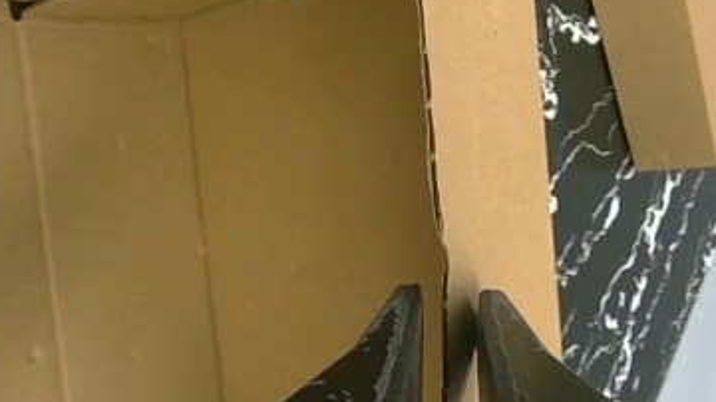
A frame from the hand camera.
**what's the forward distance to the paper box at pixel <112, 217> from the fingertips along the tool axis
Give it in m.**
About 0.103m

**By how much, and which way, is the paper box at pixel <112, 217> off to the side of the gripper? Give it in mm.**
Left by 127mm

